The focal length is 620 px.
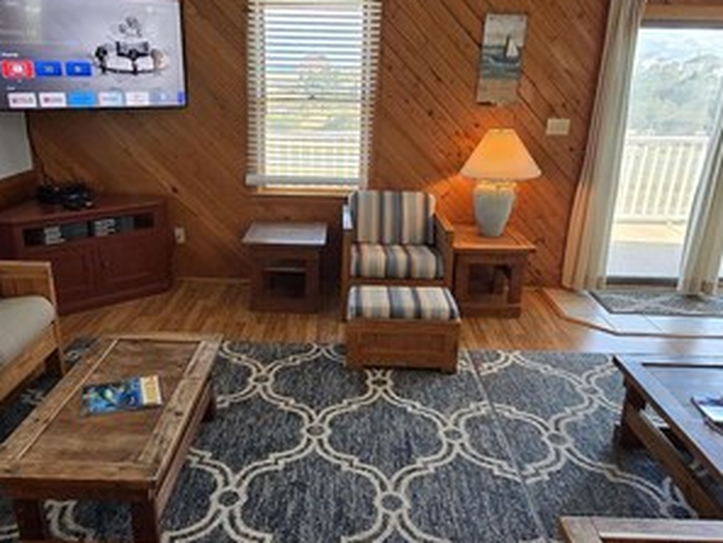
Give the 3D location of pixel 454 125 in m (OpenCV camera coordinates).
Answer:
(0.64, -1.02, 4.57)

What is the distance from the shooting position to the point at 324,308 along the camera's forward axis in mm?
4308

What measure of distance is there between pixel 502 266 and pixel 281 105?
6.33 ft

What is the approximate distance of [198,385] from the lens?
2.32 meters

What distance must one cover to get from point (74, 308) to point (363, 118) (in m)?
2.39

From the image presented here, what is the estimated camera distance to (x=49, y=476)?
1.77m

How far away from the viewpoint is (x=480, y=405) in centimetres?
308

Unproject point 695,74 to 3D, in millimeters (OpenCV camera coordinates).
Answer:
(2346, -1372, 4661)

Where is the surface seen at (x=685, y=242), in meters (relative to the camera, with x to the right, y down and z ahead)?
(2.36, -0.19, 4.74)

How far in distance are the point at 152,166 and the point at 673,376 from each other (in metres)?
3.60

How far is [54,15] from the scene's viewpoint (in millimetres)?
3881

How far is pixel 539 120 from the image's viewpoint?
4.60m

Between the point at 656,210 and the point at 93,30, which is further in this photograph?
the point at 656,210

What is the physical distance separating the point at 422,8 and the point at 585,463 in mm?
3160

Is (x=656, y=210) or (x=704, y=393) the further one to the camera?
(x=656, y=210)

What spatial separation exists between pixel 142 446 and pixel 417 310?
1.73 metres

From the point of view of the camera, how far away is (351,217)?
3.97m

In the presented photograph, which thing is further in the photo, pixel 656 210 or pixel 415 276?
pixel 656 210

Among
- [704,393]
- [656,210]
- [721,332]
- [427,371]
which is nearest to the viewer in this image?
[704,393]

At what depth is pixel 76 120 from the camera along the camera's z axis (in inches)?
174

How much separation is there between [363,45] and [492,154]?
3.89 feet

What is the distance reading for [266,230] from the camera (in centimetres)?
434

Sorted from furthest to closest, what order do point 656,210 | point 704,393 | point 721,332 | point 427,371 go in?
point 656,210
point 721,332
point 427,371
point 704,393
